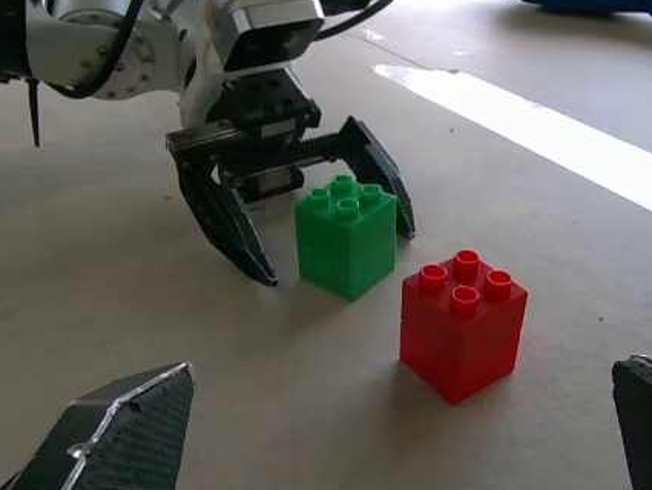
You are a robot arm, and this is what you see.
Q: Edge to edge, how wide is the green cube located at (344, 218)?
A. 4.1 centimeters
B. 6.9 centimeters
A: A.
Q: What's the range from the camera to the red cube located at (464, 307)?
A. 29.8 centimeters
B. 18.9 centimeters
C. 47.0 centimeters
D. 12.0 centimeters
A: B.
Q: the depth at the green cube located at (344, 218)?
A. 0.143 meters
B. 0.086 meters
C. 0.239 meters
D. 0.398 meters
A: C.
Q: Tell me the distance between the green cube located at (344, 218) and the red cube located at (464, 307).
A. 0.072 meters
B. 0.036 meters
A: A.
